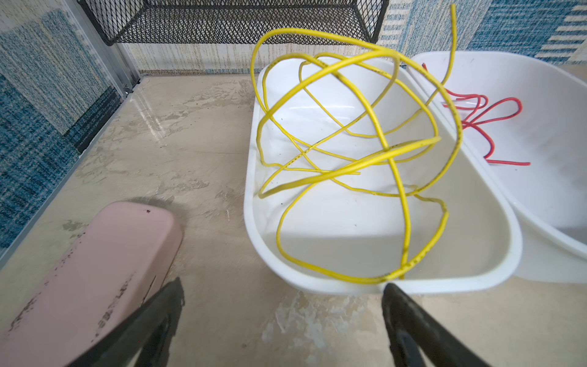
**Distance of the spot at pixel <101, 265> from the lens (centimetres)?**
Around 14.3 cm

**How far does the camera sit from the spot at pixel <422, 115> (centimetres)?**
Around 18.7 cm

**Work out which of the spot at pixel <504, 31> and the spot at pixel <182, 268> is closer to the camera.**
The spot at pixel <182, 268>

**In this picture, how far from the camera is the spot at pixel <508, 313> (centimetres)?**
Around 14.8 cm

**Could you figure out which of the spot at pixel <43, 338> and the spot at pixel <191, 138> is farther away?**
The spot at pixel <191, 138>

**how far the spot at pixel <504, 31> from the spot at pixel <182, 268>
Give it in centimetres.**
Around 59.9 cm

**How far is the spot at pixel <191, 138> located from the spot at pixel <43, 338> (centimetres)?**
Around 19.9 cm

